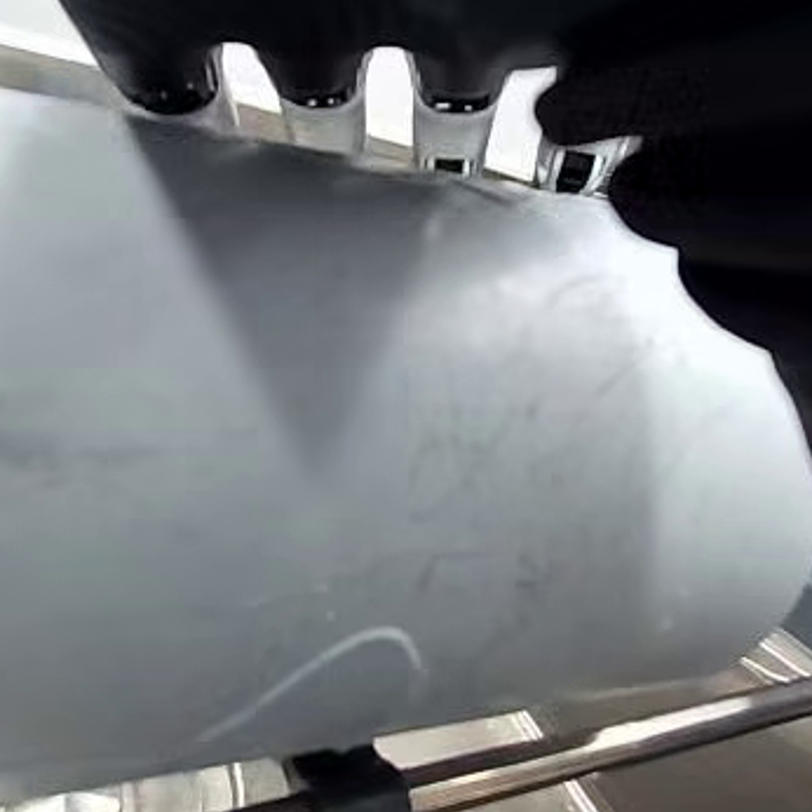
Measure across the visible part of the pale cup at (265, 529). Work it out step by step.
Real size ≈ 7.9 cm
Edges: (196, 131), (303, 749)
Size in pixels = √((303 - 196)² + (749 - 131)²) = 627 px
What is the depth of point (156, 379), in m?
0.07
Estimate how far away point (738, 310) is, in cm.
6.8
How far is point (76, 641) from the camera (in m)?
0.07
